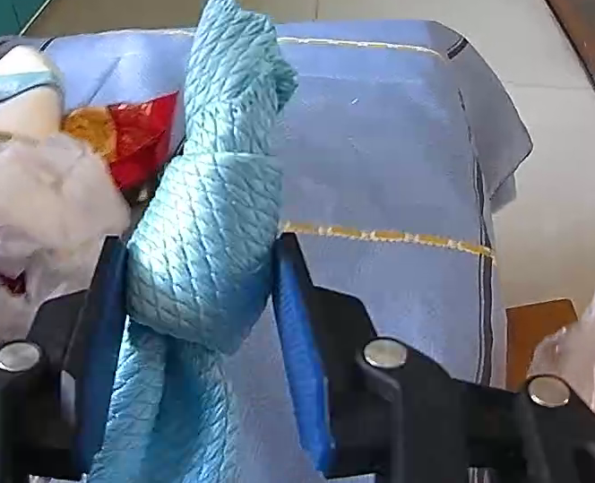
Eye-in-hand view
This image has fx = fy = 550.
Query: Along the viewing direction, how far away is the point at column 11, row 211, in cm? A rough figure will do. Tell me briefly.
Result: 19 centimeters.
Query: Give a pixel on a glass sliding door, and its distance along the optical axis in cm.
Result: I'd need a view that shows the glass sliding door, and this one doesn't.
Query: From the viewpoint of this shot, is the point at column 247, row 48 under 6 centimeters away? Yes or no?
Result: no
